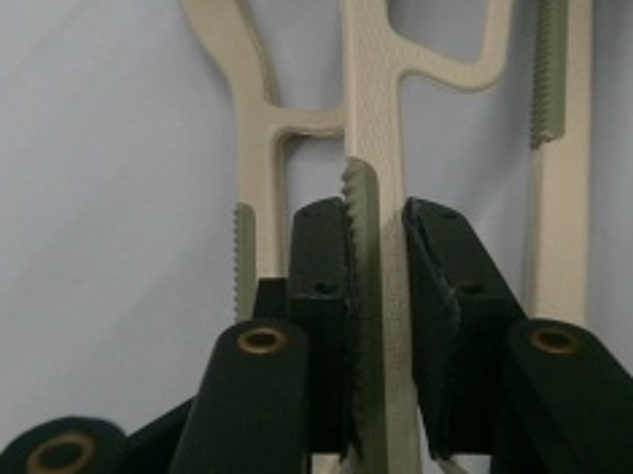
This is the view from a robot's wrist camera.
Which is at less depth: the spot at 577,329 or the spot at 461,171?
a: the spot at 461,171
b: the spot at 577,329
Answer: b
Which is at less depth: the spot at 440,117 or the spot at 400,364?
a: the spot at 440,117
b: the spot at 400,364
Answer: b
Let me know the depth of the spot at 179,171.
a: 167 millimetres
b: 88 millimetres
c: 46 millimetres
Answer: a
Estimate, in the real 3D scene, the distance from the spot at 483,28 to the spot at 400,364.
a: 177 millimetres
b: 118 millimetres
Answer: b
